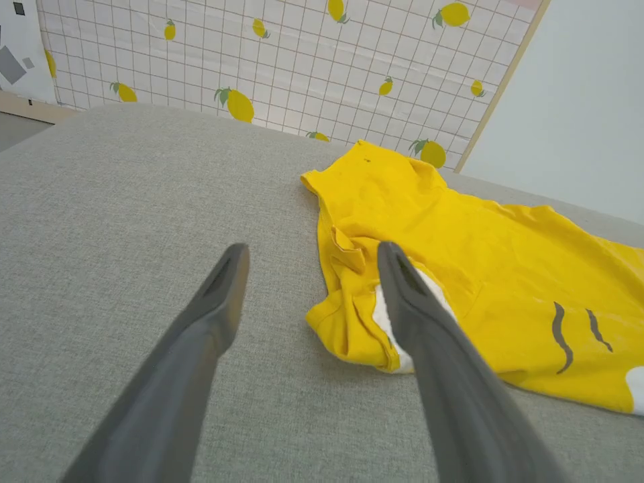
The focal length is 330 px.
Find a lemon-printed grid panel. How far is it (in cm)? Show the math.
Location: (274, 60)
Edge pixels: (54, 85), (501, 85)
Apparent size = 501 - 54 = 447 px
Actual size ~ 125.9 cm
Depth = focal length * actual size / apparent size = 330 * 125.9 / 447 = 92.9 cm
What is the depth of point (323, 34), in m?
0.811
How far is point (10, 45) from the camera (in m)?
0.897
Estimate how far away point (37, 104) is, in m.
1.002
